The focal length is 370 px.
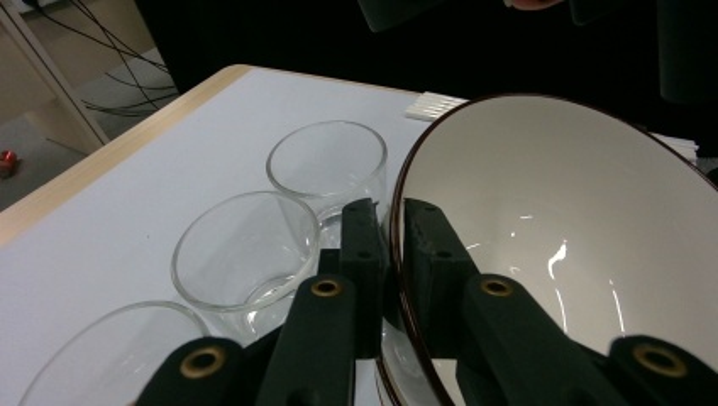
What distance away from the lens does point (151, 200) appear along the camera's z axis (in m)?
0.344

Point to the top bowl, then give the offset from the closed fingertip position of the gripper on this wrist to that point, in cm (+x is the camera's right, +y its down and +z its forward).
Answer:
(576,246), offset (8.1, 1.0, 3.8)

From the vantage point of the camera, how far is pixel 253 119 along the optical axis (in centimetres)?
42.5

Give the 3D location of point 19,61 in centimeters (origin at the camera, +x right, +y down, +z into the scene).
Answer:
(-114.7, -48.1, 123.7)

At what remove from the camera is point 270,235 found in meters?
0.232

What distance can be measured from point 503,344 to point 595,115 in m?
0.129

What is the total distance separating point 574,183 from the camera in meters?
0.152

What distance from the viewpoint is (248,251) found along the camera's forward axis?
0.749ft

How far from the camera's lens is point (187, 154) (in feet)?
1.281

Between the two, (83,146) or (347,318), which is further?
(83,146)

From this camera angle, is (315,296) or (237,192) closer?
(315,296)

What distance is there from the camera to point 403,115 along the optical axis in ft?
1.300

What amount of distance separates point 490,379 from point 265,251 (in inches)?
7.85

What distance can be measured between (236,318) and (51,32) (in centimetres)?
163.1

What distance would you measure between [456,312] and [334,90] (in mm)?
413

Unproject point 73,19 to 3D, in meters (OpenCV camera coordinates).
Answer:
(-1.011, -0.656, 1.295)

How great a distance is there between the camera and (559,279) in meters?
0.151

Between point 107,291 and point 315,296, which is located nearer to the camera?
point 315,296
